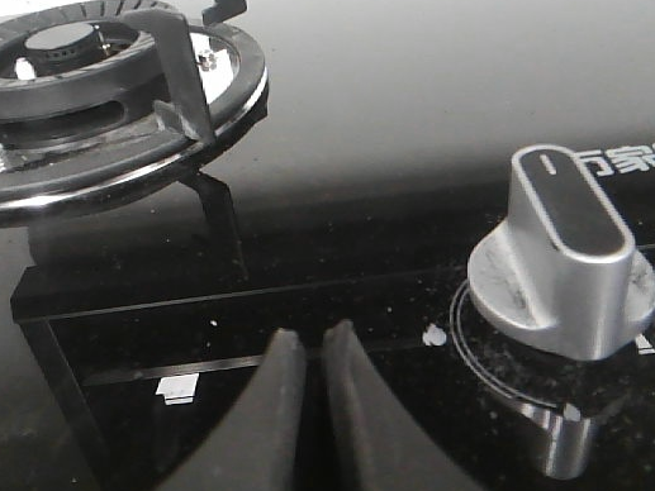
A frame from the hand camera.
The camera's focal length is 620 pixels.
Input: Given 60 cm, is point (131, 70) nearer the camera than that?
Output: yes
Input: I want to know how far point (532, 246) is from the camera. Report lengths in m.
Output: 0.158 m
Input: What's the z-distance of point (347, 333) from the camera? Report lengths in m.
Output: 0.112 m
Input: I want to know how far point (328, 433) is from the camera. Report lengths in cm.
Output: 9.5 cm
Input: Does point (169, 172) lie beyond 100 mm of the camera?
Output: yes
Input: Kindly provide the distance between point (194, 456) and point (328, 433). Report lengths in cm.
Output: 2.7 cm
